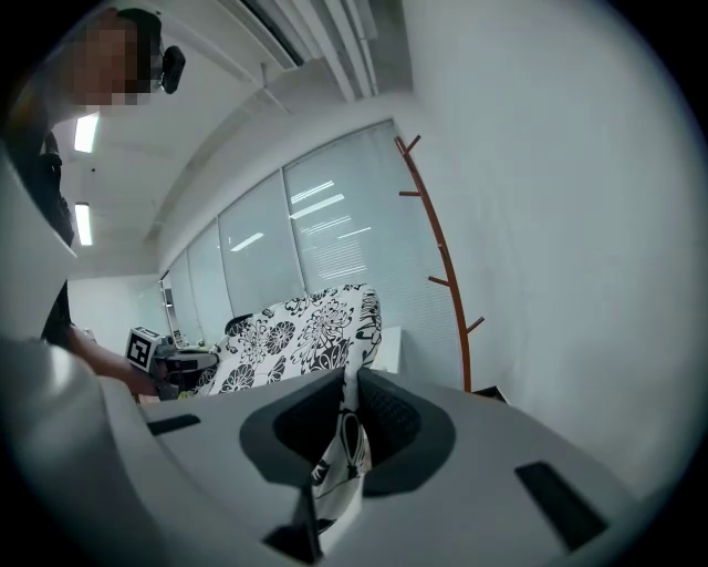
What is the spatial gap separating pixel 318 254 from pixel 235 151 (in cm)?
229.1

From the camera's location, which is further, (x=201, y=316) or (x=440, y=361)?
(x=201, y=316)

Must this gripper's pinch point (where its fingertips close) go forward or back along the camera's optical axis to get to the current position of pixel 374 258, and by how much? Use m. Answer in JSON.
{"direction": "forward", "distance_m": 1.150}

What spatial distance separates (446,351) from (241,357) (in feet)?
4.165

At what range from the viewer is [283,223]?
1489mm

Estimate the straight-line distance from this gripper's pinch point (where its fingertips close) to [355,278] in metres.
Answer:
1.206

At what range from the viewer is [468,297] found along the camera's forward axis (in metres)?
0.994

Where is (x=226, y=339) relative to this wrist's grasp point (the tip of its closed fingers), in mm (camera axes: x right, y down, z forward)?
(-284, 75, 210)

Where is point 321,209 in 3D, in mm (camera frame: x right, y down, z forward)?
(-285, -644, 1381)

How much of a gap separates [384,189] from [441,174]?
43.7 cm

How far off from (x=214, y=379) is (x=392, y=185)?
4.700ft

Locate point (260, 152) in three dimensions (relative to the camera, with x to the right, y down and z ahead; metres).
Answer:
(-1.192, -1.673, 1.644)

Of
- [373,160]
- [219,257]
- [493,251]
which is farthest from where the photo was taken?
[219,257]

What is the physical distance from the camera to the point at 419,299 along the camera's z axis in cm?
114.7

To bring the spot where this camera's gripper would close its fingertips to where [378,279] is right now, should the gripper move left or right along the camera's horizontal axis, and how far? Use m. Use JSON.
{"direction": "right", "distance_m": 0.198}

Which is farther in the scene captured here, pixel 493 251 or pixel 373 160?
pixel 373 160

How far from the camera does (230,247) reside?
1762 mm

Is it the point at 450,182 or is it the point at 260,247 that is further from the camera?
the point at 260,247

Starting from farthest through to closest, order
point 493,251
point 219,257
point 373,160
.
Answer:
1. point 219,257
2. point 373,160
3. point 493,251

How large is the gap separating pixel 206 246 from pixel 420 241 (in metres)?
2.737

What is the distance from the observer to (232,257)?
1.743 m

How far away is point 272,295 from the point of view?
4.993ft

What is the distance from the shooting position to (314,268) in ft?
4.634

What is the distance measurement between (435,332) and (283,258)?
1.420m

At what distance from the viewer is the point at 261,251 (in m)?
1.576

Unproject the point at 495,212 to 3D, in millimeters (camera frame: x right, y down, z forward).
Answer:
(891, -450, 824)

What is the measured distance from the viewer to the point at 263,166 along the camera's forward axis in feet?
5.270
